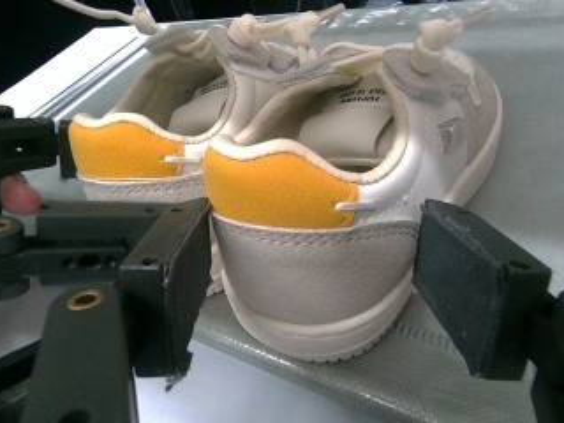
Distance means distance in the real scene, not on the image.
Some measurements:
- line length pixel column 4, row 256 to pixel column 168, row 97: 78 mm
- line length pixel column 43, row 152 to pixel column 355, row 293: 136 mm
- line length pixel column 328, row 177 to pixel column 540, row 194: 105 mm
- nearer the camera, pixel column 355, row 293 or pixel column 43, row 152: pixel column 355, row 293
- pixel column 540, row 194 depth: 145 mm
- distance from camera to pixel column 328, row 177: 85 mm
- deeper of pixel column 168, row 97 and pixel column 69, row 170: pixel column 69, row 170
